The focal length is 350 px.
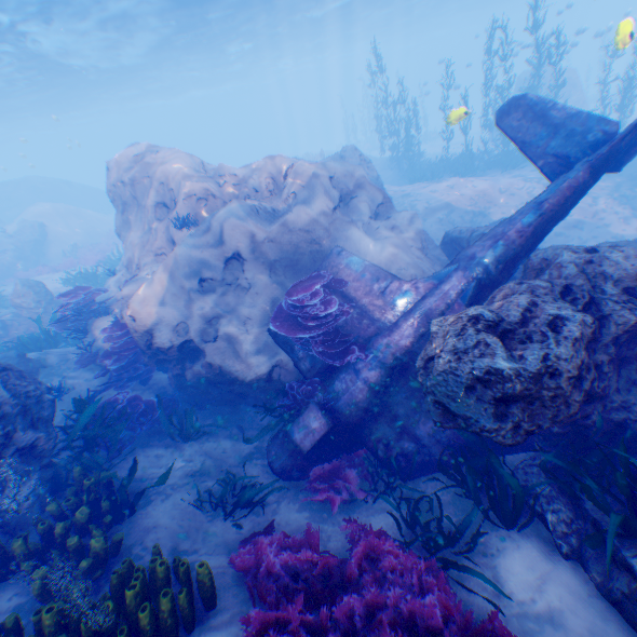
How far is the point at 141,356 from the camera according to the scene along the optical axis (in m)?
9.39

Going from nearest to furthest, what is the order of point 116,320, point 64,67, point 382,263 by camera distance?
point 382,263, point 116,320, point 64,67

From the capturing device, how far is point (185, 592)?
3842mm

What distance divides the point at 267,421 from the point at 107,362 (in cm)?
438

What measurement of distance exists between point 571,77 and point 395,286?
32.0 meters

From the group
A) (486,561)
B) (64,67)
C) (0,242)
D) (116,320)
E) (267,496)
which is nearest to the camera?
(486,561)

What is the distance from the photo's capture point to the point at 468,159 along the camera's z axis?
69.9ft

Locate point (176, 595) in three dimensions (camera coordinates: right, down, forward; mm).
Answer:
(-1816, 3554, 4397)

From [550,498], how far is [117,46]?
36035 mm

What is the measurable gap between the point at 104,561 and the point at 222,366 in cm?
396

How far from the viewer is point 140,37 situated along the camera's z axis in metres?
25.4

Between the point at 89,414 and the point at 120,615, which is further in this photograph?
the point at 89,414

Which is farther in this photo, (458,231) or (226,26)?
(226,26)

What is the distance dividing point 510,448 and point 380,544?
2807 mm

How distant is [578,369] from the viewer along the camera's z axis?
3.83 meters

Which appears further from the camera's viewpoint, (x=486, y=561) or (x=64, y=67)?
(x=64, y=67)

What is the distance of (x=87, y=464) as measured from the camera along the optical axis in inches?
254

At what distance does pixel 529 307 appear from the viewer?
436 cm

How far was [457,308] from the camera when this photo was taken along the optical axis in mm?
6220

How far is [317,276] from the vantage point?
6.99 metres

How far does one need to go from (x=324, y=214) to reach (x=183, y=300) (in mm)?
4040

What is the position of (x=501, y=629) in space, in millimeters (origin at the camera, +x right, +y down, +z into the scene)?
(1655, 2814, 3051)

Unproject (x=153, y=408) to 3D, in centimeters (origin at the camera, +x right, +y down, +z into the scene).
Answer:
(-372, 205, 785)
